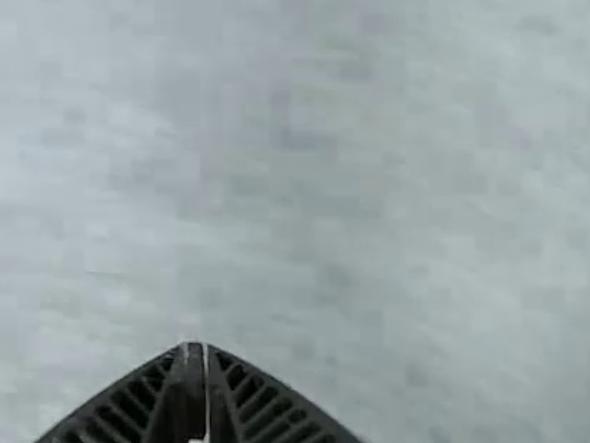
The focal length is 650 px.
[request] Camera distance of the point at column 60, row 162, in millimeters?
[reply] About 215 mm
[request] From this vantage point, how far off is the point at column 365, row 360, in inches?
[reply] About 8.9 in
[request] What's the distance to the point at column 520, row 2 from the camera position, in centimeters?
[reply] About 24.9 cm
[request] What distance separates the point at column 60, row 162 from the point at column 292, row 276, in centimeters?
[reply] About 8.8 cm
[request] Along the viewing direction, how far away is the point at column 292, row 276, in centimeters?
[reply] About 22.5 cm
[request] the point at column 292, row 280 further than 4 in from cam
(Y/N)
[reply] Y
